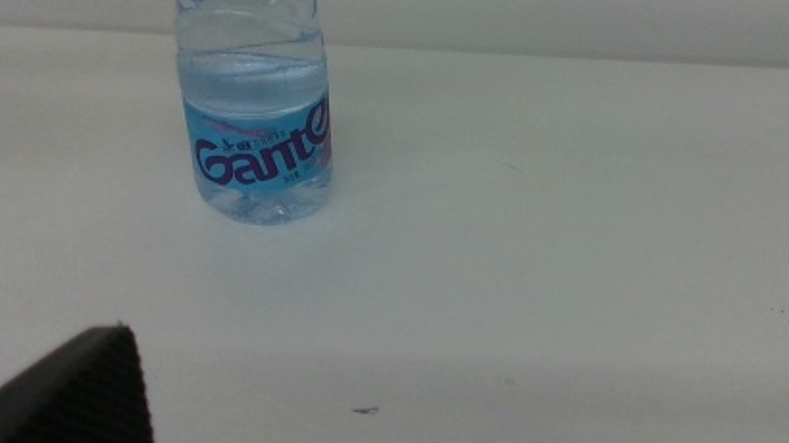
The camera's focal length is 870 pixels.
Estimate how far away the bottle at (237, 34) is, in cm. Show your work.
Physical size: about 6.1 cm
Opposite edges: (175, 38), (318, 29)
Size in the image = sqrt((318 - 175)^2 + (38 - 29)^2) = 143 px
Distance = focal length * physical size / size in the image = 870 * 6.1 / 143 = 37.1 cm
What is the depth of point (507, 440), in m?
0.315
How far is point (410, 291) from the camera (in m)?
0.380
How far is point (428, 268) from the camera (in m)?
0.394
